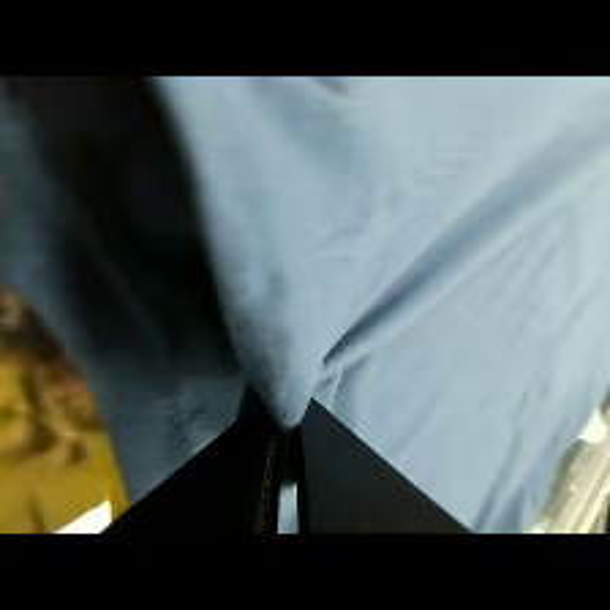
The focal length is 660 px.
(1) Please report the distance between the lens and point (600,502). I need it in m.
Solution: 0.743 m
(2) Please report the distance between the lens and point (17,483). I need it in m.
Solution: 0.187 m
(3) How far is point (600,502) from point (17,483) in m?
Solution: 0.725 m
